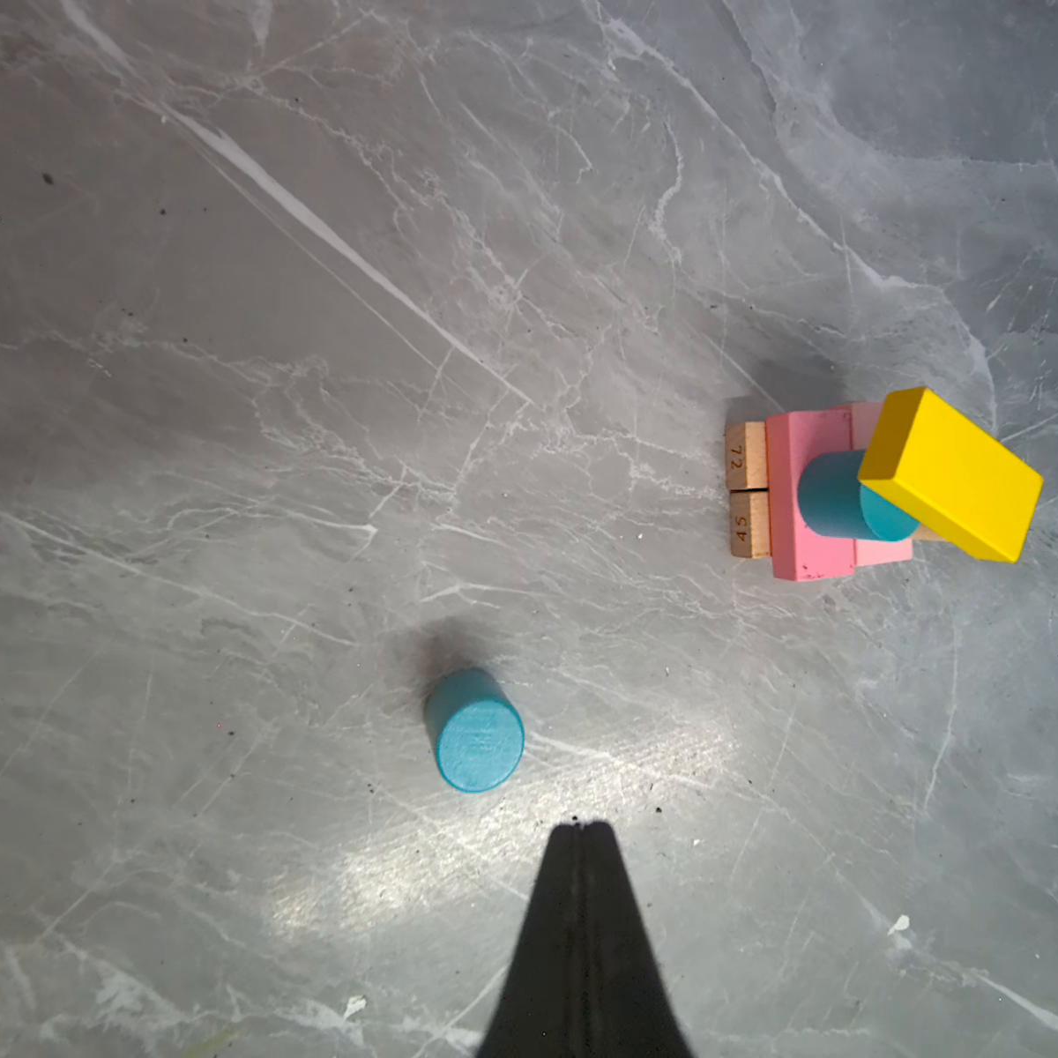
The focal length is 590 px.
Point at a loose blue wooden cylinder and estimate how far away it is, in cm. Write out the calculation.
Location: (475, 733)
Edges: (432, 742), (520, 716)
Size in pixels = √((520 - 432)² + (742 - 716)²) = 92 px
Physical size ≈ 2.8 cm
Depth = focal length · physical size / size in pixels = 590 · 2.8 / 92 = 18.0 cm
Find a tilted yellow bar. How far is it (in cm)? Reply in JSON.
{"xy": [949, 477], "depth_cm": 18.6}
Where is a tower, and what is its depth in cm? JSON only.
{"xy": [810, 495], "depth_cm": 21.7}
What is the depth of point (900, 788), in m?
0.285
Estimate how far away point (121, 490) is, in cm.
17.7
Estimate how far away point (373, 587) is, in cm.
20.2
